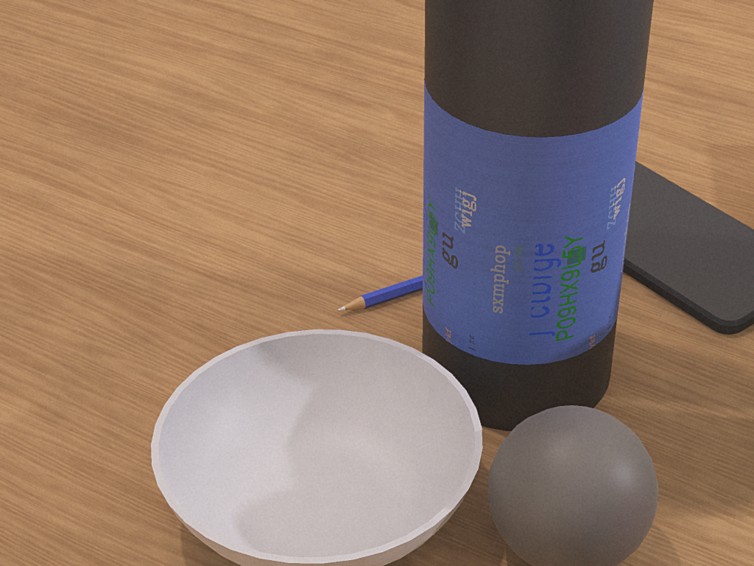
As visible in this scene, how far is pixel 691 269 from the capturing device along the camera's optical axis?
2.394ft

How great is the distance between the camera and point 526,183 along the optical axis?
57.0 cm

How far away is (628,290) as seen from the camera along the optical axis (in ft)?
2.398

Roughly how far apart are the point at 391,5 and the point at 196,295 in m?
0.319

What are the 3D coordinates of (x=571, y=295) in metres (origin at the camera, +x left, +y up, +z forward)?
(-0.081, -0.005, 0.608)

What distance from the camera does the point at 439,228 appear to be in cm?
61.0

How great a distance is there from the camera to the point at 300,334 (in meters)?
0.644

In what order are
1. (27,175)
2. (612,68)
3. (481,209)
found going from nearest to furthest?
(612,68) < (481,209) < (27,175)

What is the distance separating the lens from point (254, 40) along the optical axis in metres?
0.934

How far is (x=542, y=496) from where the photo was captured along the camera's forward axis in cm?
54.9

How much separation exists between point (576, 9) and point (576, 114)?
0.147 feet

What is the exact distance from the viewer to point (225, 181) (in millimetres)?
810

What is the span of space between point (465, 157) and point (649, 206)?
22.6 centimetres

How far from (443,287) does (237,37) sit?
370 millimetres

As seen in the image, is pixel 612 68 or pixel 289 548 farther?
pixel 289 548

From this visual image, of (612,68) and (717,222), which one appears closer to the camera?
(612,68)

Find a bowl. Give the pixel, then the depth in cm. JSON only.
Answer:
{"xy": [316, 449], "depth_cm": 64.0}

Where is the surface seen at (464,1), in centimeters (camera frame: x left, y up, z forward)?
(-3.2, 10.3, 53.5)
